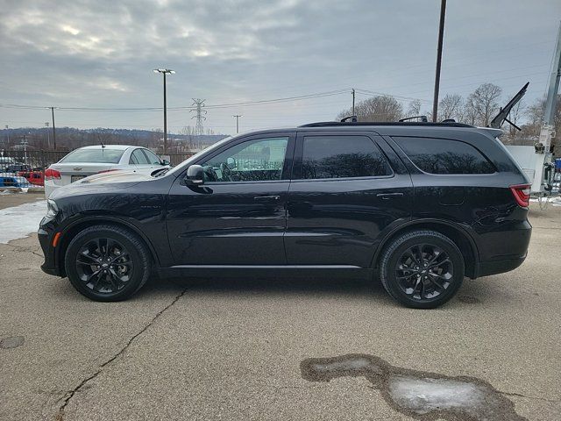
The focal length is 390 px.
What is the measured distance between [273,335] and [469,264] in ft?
6.93

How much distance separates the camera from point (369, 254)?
387cm

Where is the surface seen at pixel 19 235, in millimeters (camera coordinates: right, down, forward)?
(-4610, 442, 6961)

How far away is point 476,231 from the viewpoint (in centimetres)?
380

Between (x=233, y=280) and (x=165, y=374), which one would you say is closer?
(x=165, y=374)

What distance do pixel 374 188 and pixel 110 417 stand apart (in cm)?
281

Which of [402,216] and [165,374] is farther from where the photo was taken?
[402,216]

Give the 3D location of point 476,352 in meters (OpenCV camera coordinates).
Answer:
(1.54, 1.11, 3.09)

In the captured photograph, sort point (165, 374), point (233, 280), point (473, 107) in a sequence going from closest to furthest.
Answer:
point (165, 374) < point (233, 280) < point (473, 107)

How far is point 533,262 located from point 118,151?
26.8ft

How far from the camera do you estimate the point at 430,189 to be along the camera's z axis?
3773 mm

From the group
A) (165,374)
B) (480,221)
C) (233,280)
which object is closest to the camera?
(165,374)

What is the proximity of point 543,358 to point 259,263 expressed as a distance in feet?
8.10

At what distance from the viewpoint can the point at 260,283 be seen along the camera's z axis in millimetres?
4535

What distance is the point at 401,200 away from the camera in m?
3.78

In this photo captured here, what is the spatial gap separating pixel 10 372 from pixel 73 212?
1.57m

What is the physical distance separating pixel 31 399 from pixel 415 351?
2689 millimetres

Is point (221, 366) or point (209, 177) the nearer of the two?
point (221, 366)

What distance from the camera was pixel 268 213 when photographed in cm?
382

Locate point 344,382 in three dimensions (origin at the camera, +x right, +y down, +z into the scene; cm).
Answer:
(44, 117, 267)

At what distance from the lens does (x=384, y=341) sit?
324 centimetres

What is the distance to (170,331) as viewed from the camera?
338 cm

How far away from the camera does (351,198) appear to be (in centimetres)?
380
